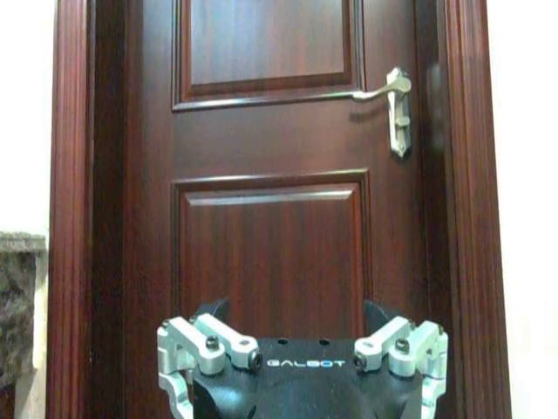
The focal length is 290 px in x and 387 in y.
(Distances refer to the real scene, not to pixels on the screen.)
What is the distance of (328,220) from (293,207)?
8.0 centimetres

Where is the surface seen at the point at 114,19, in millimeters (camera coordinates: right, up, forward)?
(-389, 331, 649)

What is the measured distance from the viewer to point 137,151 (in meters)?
0.670

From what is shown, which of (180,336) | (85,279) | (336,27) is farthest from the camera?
(336,27)

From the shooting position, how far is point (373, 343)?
13.0 centimetres

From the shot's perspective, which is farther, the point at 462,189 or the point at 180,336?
the point at 462,189

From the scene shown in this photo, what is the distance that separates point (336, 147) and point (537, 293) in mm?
413

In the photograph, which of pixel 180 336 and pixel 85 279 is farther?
pixel 85 279

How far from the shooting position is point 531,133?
508mm

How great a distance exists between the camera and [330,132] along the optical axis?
25.05 inches

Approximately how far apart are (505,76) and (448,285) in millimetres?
305

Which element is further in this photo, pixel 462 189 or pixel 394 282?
pixel 394 282

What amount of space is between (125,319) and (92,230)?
17.4 centimetres

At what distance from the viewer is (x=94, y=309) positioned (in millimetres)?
570

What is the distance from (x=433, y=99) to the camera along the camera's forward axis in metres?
0.560

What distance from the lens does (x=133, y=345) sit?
0.642 metres

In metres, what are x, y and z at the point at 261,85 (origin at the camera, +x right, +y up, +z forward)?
(-0.050, 0.220, 0.658)

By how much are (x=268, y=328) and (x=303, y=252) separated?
0.148 m

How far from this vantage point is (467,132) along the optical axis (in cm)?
50.0

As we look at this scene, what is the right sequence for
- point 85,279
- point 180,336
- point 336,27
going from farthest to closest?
point 336,27, point 85,279, point 180,336

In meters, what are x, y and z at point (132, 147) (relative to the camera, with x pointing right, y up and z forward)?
(-0.358, 0.113, 0.671)

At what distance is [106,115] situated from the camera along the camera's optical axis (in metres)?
0.615

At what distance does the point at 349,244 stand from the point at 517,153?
0.326 metres
